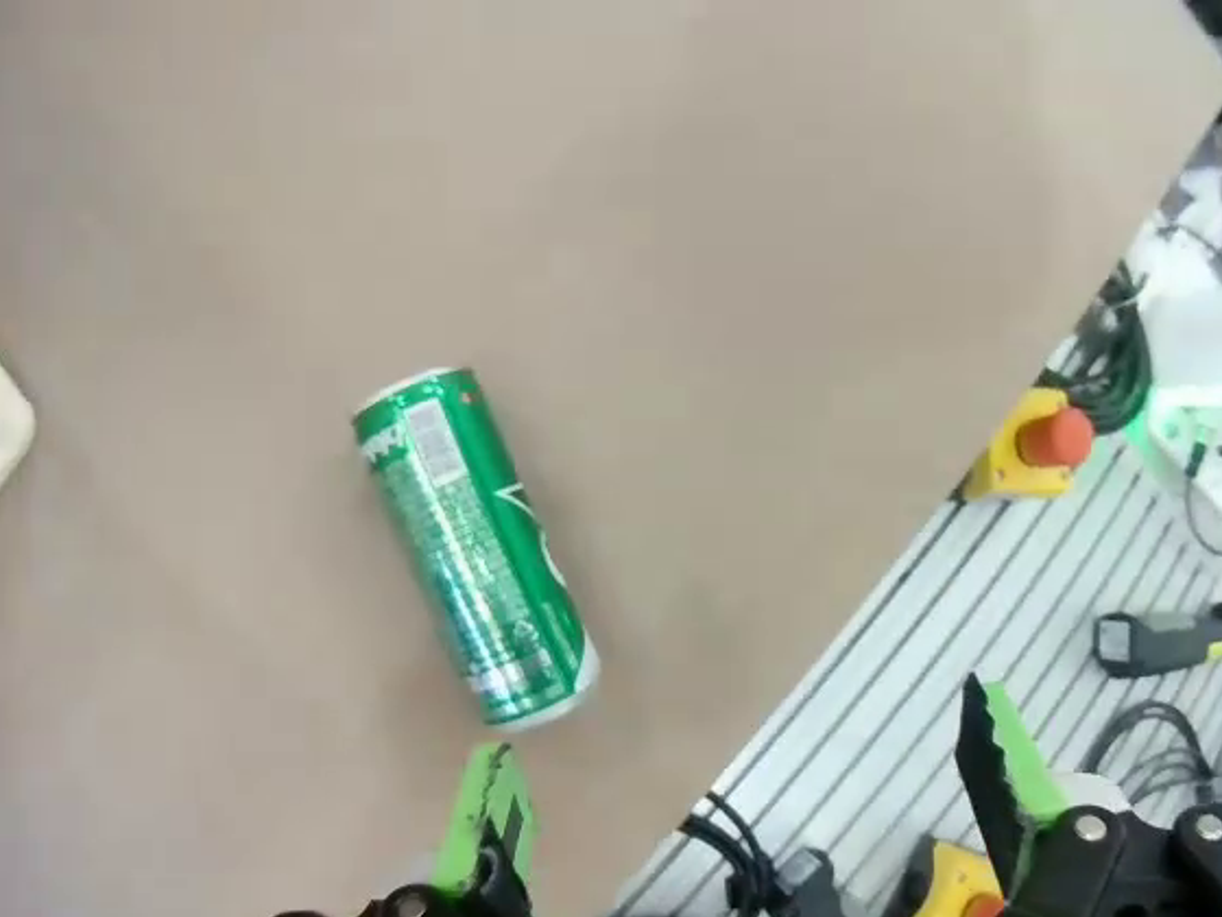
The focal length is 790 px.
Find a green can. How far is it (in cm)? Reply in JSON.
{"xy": [435, 453], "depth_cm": 27.0}
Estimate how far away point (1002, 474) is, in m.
0.50
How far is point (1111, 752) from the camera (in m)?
0.59
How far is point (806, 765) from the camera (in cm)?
51.6
